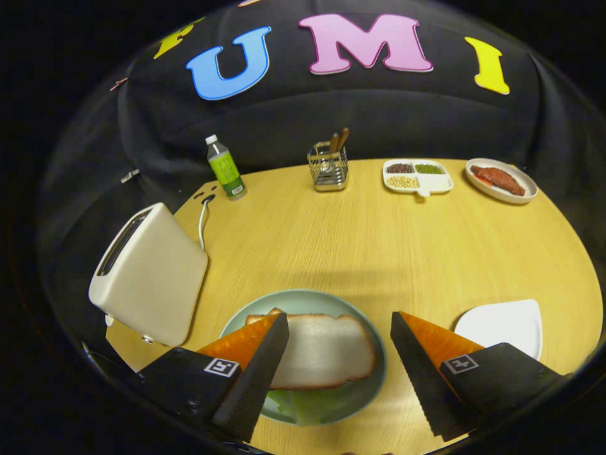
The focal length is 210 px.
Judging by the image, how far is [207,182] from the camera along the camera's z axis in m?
0.836

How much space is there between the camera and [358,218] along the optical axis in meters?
0.371

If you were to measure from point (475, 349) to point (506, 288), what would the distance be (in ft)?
0.724

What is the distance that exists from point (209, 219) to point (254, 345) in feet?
1.654

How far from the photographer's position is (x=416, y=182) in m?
0.393

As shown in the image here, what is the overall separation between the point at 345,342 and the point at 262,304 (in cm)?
11.8

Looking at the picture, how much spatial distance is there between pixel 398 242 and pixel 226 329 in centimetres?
28.9

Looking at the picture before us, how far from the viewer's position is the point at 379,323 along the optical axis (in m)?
0.208

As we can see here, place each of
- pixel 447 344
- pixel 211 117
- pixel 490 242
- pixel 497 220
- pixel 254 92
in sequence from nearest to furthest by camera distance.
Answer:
pixel 447 344, pixel 490 242, pixel 497 220, pixel 254 92, pixel 211 117

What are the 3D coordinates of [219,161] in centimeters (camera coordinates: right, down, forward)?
(-22.9, -20.0, 50.0)

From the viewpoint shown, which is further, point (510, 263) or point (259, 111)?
point (259, 111)

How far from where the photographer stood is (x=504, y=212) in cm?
26.7

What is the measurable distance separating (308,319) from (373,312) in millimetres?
81

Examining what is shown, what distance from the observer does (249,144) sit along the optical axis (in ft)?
2.170

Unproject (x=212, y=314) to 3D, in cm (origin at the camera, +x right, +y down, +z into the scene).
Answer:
(-15.5, 15.6, 28.7)

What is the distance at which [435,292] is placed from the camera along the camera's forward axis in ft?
0.699

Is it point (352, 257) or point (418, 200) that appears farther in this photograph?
point (418, 200)

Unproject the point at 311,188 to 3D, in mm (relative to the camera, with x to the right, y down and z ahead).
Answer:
(19, -111, 510)

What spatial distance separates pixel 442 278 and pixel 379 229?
14.5cm

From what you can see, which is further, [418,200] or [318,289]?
[418,200]

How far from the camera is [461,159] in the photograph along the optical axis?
1.695 feet

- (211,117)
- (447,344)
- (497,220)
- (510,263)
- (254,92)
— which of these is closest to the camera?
(447,344)

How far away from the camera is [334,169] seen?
43.9cm
